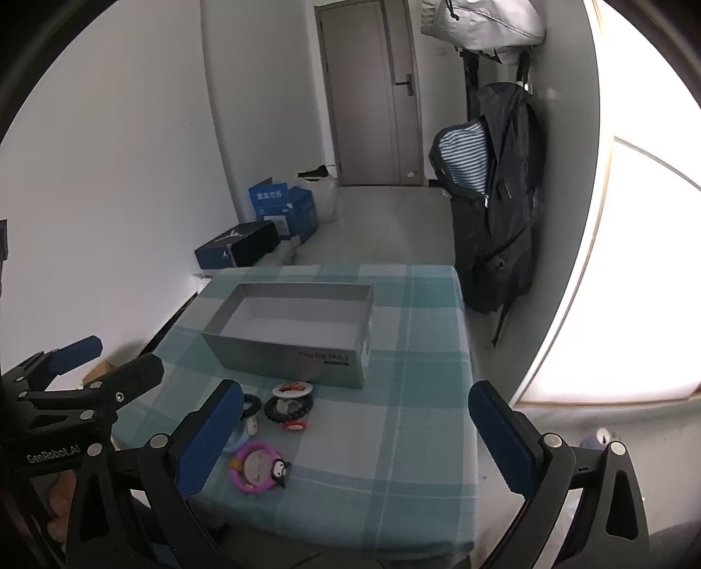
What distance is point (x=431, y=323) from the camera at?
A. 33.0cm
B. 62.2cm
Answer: A. 33.0cm
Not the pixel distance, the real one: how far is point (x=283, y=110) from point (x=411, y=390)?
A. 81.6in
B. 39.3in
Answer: A. 81.6in
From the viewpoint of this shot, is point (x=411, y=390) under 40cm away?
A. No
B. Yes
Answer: B. Yes
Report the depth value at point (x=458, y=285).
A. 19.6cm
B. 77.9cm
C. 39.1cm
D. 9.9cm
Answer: C. 39.1cm
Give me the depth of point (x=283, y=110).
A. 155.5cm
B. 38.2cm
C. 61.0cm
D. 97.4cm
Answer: A. 155.5cm
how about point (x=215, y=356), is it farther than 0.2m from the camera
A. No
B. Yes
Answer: B. Yes
